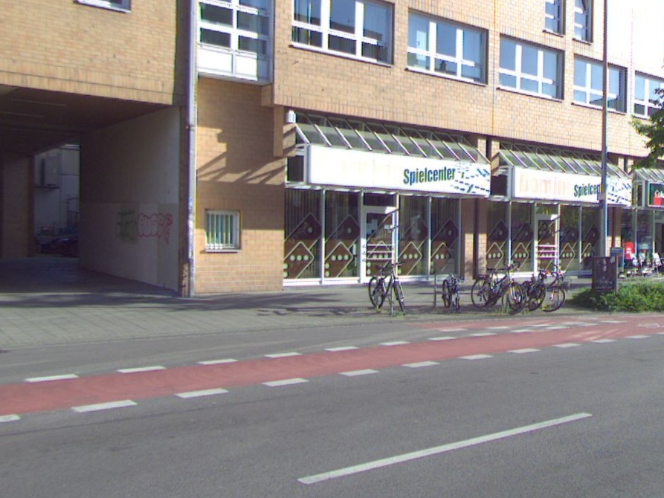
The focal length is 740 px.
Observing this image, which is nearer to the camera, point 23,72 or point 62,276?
point 23,72

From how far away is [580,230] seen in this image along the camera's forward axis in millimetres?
27390

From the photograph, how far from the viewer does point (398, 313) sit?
15.6m

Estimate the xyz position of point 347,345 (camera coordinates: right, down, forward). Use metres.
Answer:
(0.25, 1.38, 11.00)

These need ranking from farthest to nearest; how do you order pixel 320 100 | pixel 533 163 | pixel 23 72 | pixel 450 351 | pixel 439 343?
pixel 533 163 → pixel 320 100 → pixel 23 72 → pixel 439 343 → pixel 450 351

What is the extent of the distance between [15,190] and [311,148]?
17651 mm

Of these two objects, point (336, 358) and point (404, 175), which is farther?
point (404, 175)

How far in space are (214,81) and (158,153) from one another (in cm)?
223

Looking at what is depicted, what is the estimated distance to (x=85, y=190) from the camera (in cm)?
2413

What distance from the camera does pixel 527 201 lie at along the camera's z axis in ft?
85.0

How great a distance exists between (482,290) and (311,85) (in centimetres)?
699

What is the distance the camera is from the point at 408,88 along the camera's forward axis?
2146cm

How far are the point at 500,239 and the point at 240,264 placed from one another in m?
9.87

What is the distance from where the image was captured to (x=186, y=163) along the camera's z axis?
17.9 m

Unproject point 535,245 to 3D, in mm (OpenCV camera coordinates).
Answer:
(7398, -109, 26031)

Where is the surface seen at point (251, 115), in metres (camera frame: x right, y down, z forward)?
(-2.02, -3.34, 19.53)

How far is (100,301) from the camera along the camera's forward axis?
16.3 m

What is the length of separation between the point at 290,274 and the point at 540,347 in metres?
10.8

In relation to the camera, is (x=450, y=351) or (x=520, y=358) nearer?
(x=520, y=358)

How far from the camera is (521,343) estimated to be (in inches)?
435

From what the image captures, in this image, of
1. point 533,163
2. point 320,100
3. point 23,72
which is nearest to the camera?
point 23,72

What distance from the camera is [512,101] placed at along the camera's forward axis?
2393cm

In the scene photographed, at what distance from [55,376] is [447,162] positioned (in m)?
15.0
